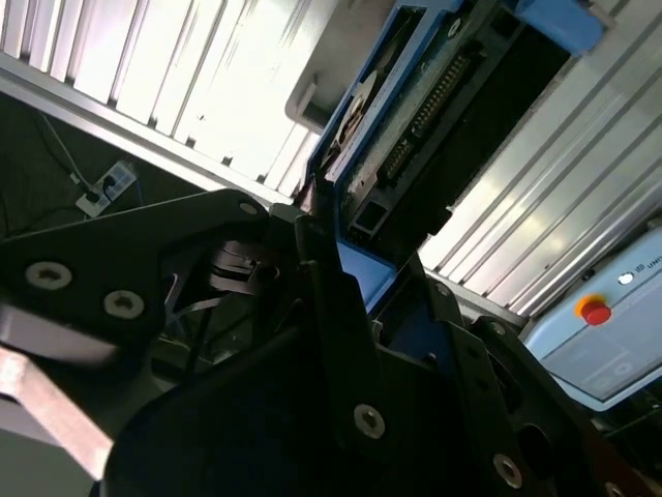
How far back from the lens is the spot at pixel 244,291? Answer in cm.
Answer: Maybe 11.1 centimetres.
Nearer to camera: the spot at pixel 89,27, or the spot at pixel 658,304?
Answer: The nearer one is the spot at pixel 89,27.
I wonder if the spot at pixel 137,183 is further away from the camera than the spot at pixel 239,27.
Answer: Yes
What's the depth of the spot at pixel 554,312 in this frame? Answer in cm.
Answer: Its depth is about 49.8 centimetres.
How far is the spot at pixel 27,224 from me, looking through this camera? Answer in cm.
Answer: The spot at pixel 27,224 sits about 139.1 centimetres away.
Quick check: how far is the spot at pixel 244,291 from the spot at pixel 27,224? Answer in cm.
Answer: ~163.5 centimetres
